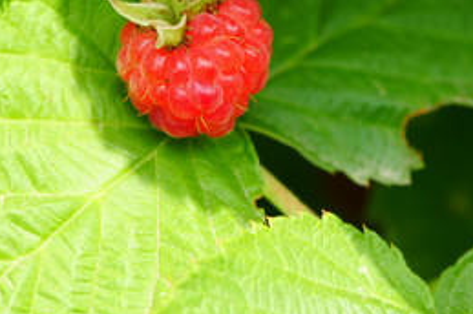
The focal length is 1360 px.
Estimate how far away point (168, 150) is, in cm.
17.3
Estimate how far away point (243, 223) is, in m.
0.167
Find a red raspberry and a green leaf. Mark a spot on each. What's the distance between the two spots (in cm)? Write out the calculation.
Red raspberry: pixel (199, 68), depth ≈ 16.0 cm
Green leaf: pixel (411, 41), depth ≈ 19.9 cm
Offset across the image ≈ 3.2 cm
Depth offset = 19.9 − 16.0 = 3.9 cm
Distance = √(offset across the image² + depth offset²) = √(3.2² + 3.9²) = 5.0 cm
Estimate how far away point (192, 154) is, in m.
0.174
